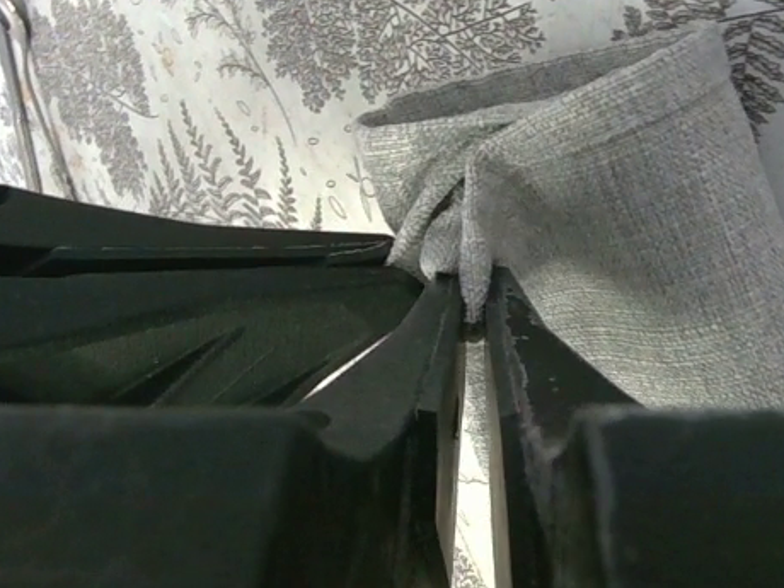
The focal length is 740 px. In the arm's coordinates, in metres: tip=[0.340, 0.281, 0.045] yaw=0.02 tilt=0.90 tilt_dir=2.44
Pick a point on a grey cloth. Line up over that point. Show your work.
Grey cloth: pixel (564, 169)
Spot straight below the gripper: (590, 227)
Gap right in the image ~ 0.015 m, ignoring height (the point only appears left of the landing spot because of the viewpoint)
Gap up in the image ~ 0.025 m
Image right, in the arm's axes = (cos(yaw), sin(yaw)) = (cos(0.02), sin(0.02)) = (1.000, 0.020)
Image up, in the arm's axes = (-sin(yaw), cos(yaw)) = (-0.020, 1.000)
Move = gap right * image right + gap up * image up = 0.015 * (1.000, 0.020) + 0.025 * (-0.020, 1.000) = (0.014, 0.025) m
Goal = tip + move = (0.340, 0.281) + (0.014, 0.025) = (0.354, 0.306) m
Length of the move = sqrt(0.014**2 + 0.025**2) = 0.029 m
Lined up before moving (within 0.02 m)? 0.029 >= 0.02, so no
